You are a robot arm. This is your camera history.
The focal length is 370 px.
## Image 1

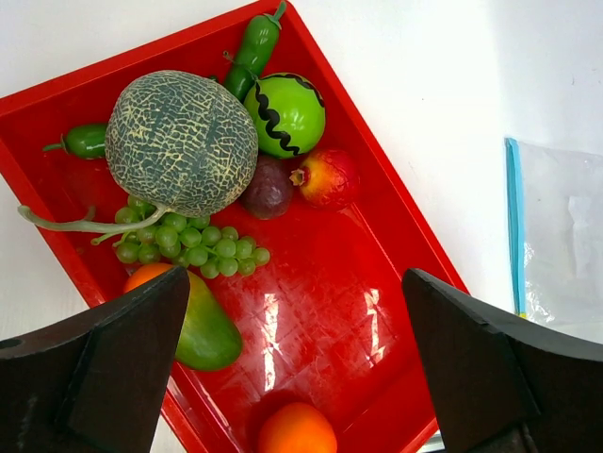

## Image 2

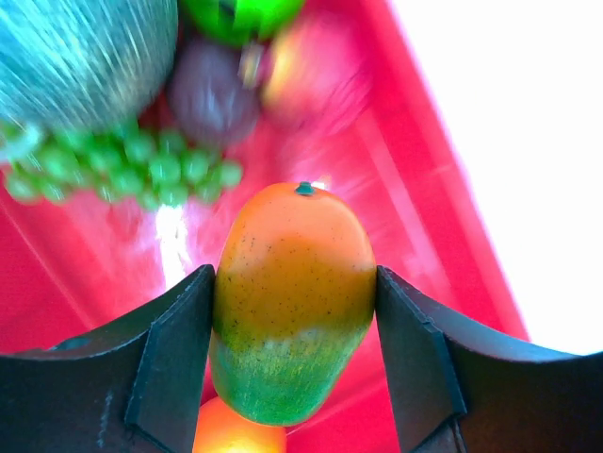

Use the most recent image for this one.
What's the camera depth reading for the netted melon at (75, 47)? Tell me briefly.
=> The range from the camera to the netted melon at (75, 47) is 5.4 inches.
